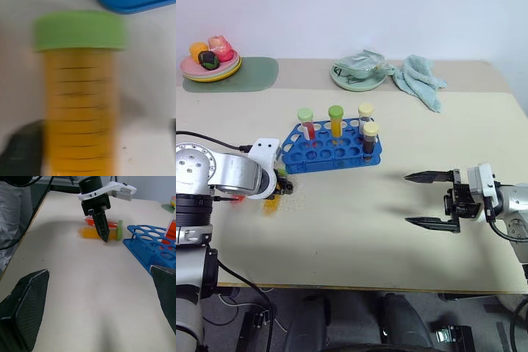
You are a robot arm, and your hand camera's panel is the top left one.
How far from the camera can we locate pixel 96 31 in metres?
0.084

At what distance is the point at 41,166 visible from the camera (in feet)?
0.294

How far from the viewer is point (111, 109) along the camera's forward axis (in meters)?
0.093

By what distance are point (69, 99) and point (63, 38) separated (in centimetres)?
2.1

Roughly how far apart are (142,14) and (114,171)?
6.9cm

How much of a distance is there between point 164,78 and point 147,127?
0.024 metres

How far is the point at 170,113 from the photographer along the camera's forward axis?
11.0cm

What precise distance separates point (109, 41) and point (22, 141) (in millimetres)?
46

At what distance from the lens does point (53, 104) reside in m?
0.089

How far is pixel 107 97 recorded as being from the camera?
90 millimetres

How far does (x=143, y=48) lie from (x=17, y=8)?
0.184 ft

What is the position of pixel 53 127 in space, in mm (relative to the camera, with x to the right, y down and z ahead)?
(-13, 15, 90)

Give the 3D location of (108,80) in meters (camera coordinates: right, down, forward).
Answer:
(0.008, -0.003, 0.091)

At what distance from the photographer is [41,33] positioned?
8.5cm

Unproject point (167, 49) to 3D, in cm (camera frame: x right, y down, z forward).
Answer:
(3.5, -1.7, 11.0)

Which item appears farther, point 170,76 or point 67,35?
point 170,76

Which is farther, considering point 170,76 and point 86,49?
point 170,76

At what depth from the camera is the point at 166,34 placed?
109 millimetres

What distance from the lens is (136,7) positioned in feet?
0.339
